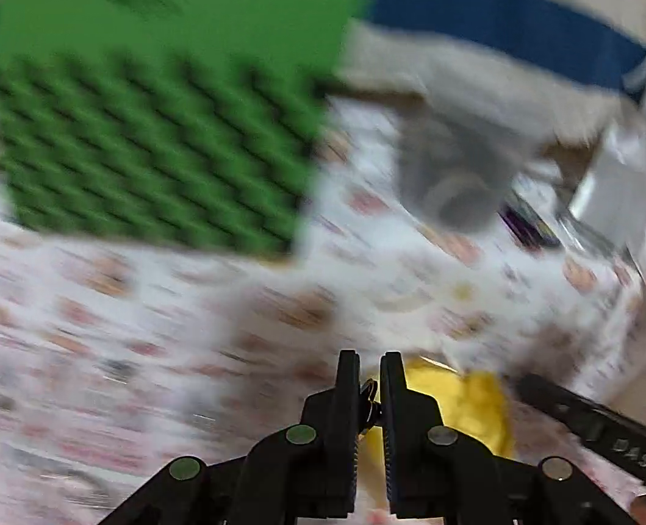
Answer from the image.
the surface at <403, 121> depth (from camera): 290 millimetres
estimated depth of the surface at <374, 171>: 295 millimetres
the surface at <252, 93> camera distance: 133 millimetres
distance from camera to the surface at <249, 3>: 110 millimetres
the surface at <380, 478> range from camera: 205 millimetres
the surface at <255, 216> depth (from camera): 170 millimetres
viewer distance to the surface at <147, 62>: 118 millimetres
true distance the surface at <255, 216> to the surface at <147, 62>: 85 millimetres
